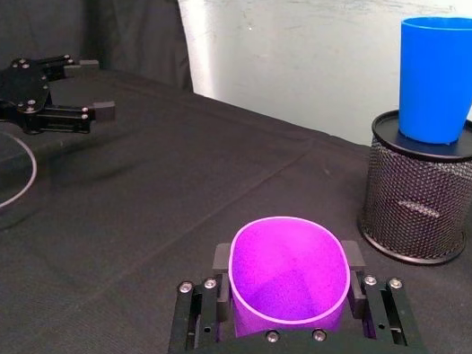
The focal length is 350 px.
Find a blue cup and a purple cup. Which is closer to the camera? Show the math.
Blue cup: pixel (445, 50), depth ≈ 21.8 cm
Purple cup: pixel (290, 278), depth ≈ 16.9 cm
Compare the depths: 16.9 < 21.8
Closer: purple cup
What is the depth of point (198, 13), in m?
0.990
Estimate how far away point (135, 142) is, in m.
0.479
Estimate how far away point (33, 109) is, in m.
0.301
